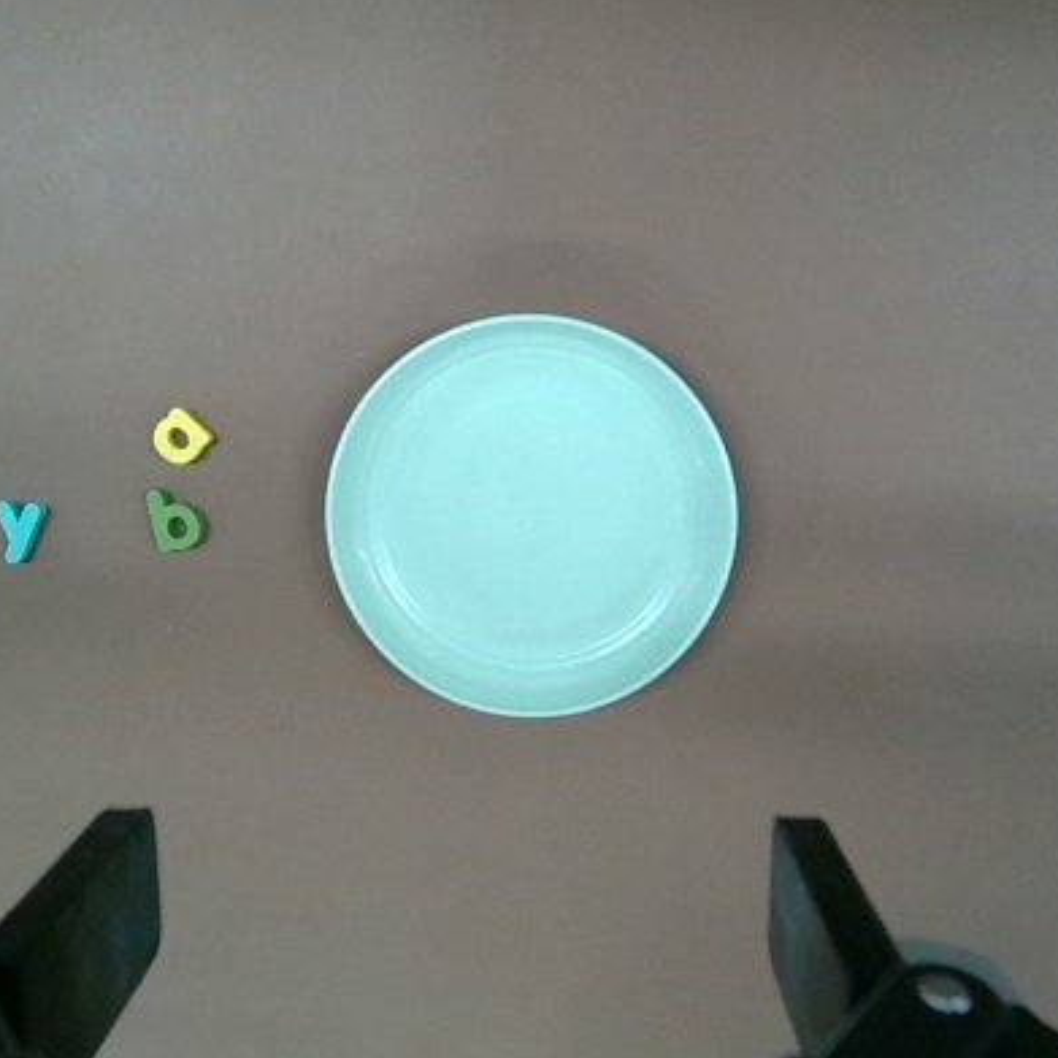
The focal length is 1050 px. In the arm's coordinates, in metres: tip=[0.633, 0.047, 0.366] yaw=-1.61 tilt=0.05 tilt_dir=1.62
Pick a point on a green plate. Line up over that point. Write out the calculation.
Green plate: at (531, 515)
Spot straight below the gripper: (552, 490)
Error right in the picture ≈ -0.010 m
Error up in the picture ≈ -0.012 m
Picture right, in the arm's axes = (cos(yaw), sin(yaw)) = (cos(-1.61), sin(-1.61)) = (-0.039, -0.999)
Picture up, in the arm's axes = (-sin(yaw), cos(yaw)) = (0.999, -0.039)
Move = error right * picture right + error up * picture up = -0.010 * (-0.039, -0.999) + (-0.012) * (0.999, -0.039) = (-0.012, 0.010) m
New position = tip + move = (0.633, 0.047) + (-0.012, 0.010) = (0.621, 0.057) m
Distance to move = sqrt((-0.012)^2 + 0.010^2) = 0.016 m
Lined up already (within 0.02 m)? 0.016 < 0.02, so yes
